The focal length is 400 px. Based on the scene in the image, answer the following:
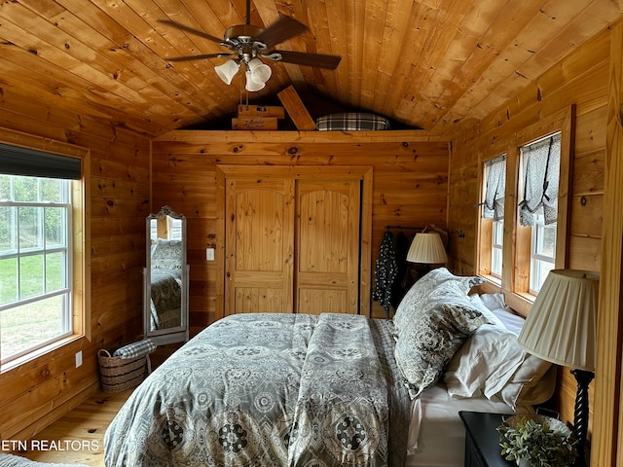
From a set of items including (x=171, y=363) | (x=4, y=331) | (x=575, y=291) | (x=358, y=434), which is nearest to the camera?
(x=575, y=291)

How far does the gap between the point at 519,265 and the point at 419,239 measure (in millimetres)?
1232

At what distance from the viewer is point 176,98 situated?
11.6 ft

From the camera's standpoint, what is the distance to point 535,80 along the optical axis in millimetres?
2201

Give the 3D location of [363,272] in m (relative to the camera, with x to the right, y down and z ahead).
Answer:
(0.55, 0.42, 4.23)

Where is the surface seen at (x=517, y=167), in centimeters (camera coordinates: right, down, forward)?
(127, -41, 245)

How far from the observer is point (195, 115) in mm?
4070

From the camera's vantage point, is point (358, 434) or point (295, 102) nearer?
point (358, 434)

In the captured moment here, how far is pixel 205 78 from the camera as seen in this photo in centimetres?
333

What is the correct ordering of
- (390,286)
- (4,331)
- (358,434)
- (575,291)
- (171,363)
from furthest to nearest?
(390,286)
(4,331)
(171,363)
(358,434)
(575,291)

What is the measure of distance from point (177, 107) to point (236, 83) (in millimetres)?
594

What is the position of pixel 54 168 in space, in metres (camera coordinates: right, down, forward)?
(-1.86, -0.47, 2.87)

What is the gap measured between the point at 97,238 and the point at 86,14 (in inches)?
74.2

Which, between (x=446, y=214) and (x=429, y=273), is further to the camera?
(x=446, y=214)

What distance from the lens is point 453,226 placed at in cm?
394

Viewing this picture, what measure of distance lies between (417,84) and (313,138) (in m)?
1.44

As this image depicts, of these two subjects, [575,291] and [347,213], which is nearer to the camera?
[575,291]

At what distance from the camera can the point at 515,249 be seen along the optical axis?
245 centimetres

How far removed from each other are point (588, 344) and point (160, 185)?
4118 mm

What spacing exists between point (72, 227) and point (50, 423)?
4.79ft

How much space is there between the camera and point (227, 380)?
195 cm

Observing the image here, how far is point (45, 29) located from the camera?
6.93ft

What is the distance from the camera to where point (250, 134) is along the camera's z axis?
4.20 metres
